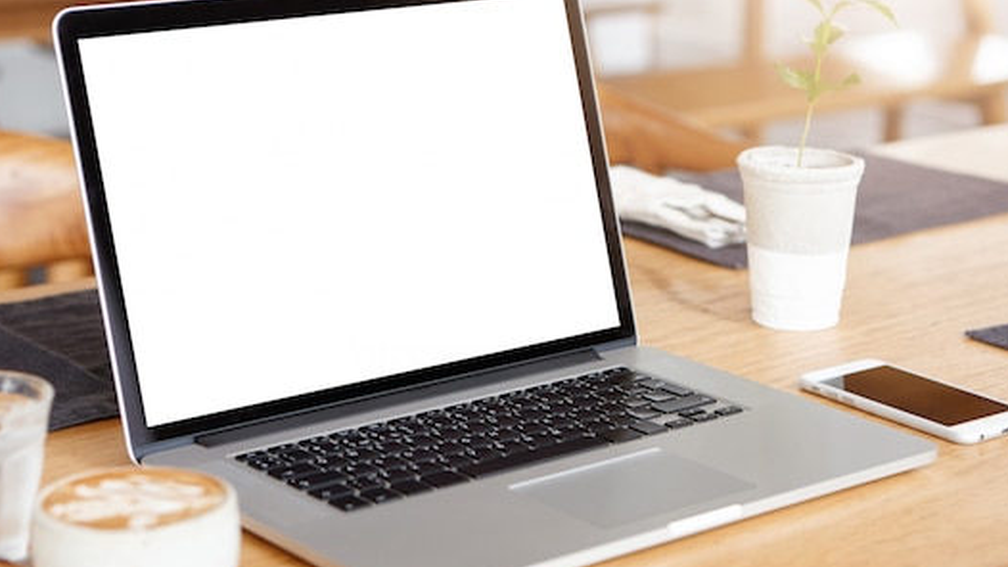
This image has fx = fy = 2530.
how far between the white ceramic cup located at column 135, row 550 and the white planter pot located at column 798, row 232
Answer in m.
roughly 0.55 metres

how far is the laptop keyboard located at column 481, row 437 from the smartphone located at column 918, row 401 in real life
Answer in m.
Straight line: 0.23 metres.

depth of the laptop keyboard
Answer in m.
The laptop keyboard sits about 1.23 metres away.

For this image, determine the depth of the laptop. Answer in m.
Roughly 1.31 metres.

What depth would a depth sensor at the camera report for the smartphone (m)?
Somewhere near 1.29 metres.

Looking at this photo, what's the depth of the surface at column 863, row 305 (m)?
I'd say 1.50 metres.

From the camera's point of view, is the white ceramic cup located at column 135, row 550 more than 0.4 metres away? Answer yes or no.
Yes

